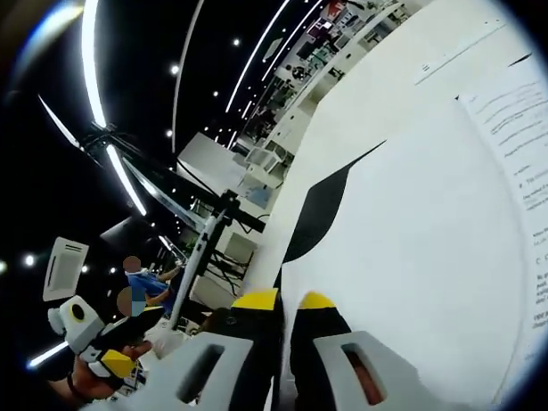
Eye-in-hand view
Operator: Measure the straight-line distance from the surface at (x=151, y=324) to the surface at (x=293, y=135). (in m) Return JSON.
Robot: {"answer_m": 2.63}
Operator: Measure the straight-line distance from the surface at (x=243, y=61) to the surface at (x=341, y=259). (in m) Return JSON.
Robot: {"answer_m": 5.34}
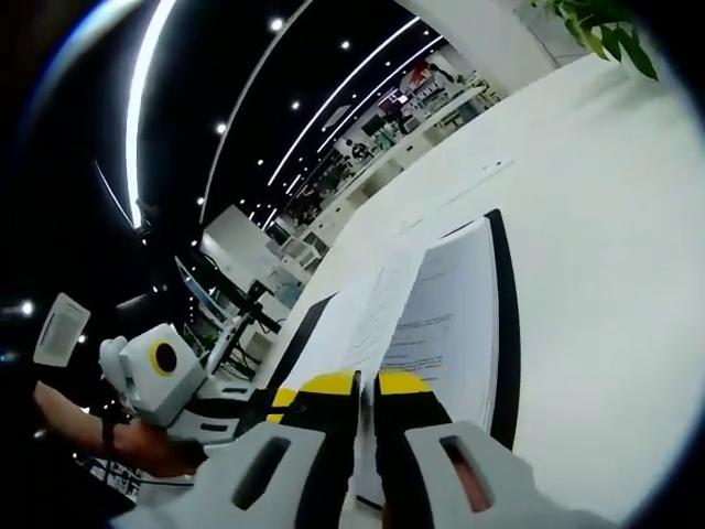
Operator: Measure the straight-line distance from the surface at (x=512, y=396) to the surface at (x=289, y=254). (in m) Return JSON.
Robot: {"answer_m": 3.61}
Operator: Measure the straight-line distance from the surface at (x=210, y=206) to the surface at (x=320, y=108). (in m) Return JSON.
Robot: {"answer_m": 3.16}
